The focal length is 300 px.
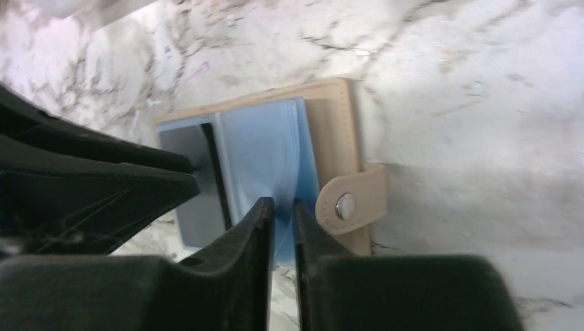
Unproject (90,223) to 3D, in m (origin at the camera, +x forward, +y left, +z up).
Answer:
(0.150, 0.103, -0.029)

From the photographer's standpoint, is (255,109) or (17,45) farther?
(17,45)

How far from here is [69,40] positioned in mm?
275

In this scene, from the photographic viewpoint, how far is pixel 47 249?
5.44 inches

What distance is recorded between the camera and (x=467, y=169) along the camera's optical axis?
120 millimetres

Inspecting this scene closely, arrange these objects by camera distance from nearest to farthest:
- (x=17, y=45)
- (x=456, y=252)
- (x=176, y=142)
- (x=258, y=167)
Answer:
(x=456, y=252)
(x=258, y=167)
(x=176, y=142)
(x=17, y=45)

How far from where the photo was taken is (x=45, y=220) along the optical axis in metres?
0.14

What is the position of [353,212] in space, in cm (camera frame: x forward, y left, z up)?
(12.2, -2.4, -1.8)

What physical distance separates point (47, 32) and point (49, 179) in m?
0.26

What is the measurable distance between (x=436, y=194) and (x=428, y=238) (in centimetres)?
2.1

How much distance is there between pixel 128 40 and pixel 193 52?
0.07 metres

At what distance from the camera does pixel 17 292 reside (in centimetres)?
3.1

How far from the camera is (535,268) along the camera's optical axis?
0.12 meters

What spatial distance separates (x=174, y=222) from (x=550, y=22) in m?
0.26

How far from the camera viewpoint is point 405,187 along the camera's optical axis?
13.5 centimetres

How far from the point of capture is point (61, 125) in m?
0.16

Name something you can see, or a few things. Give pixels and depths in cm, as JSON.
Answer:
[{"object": "dark card", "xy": [193, 214], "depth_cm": 21.0}]

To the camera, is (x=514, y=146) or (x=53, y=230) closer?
(x=514, y=146)
